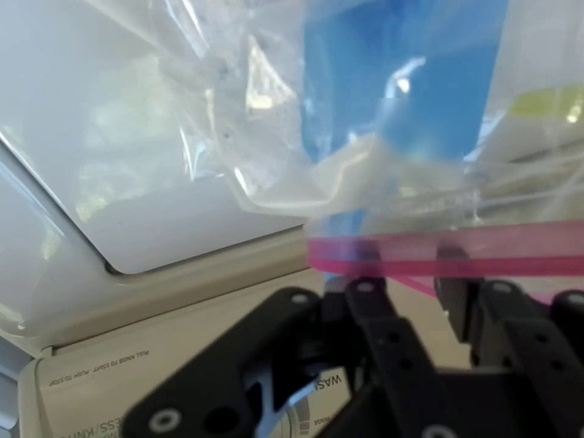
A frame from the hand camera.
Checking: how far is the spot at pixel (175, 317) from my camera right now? 12.6 inches
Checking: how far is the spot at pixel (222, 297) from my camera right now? 12.9 inches
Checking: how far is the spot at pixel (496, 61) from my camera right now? 9.5 inches
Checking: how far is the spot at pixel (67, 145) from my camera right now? 8.7 inches
